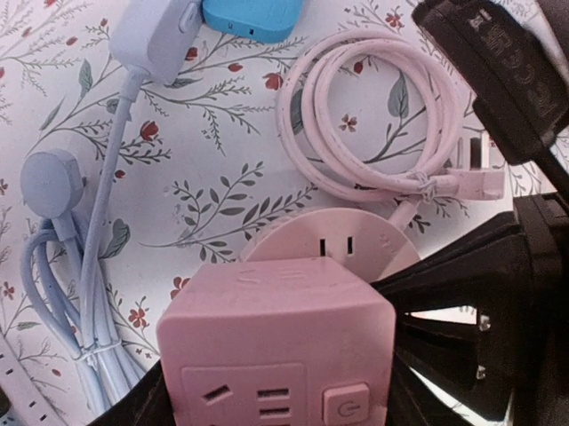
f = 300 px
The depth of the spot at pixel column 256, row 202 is 16 centimetres.
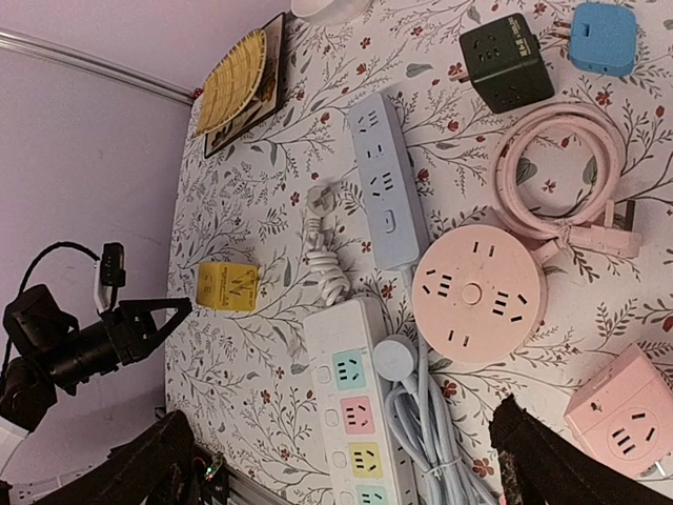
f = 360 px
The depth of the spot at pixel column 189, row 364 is 57 centimetres.
